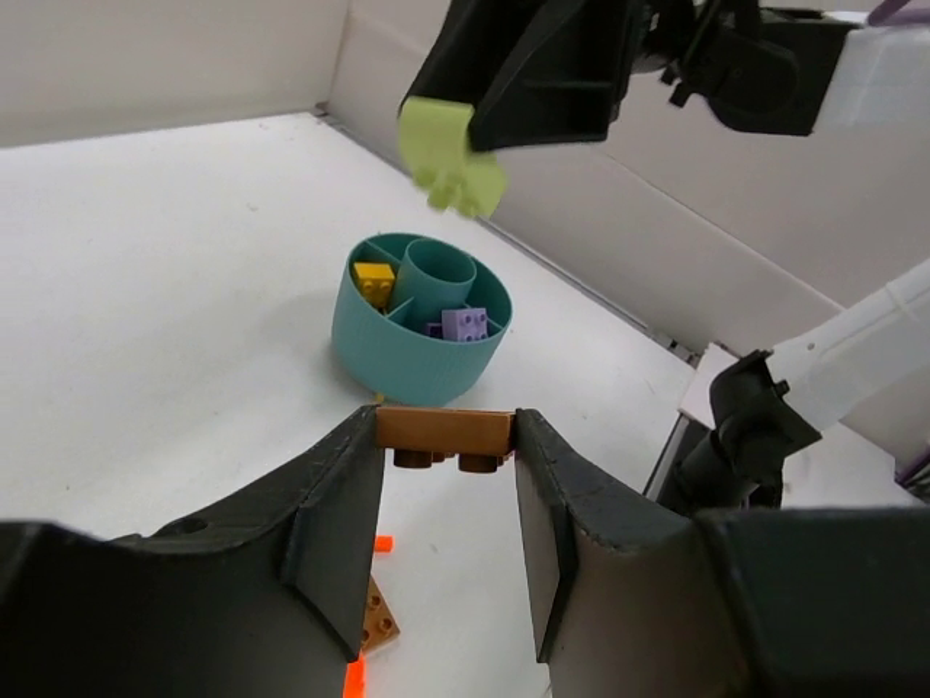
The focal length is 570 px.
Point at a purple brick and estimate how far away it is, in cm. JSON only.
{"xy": [462, 326], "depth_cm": 43.8}
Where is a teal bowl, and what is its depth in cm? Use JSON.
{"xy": [414, 370], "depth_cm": 44.0}
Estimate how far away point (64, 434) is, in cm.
37.0
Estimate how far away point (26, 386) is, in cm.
38.3
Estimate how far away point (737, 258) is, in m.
0.73
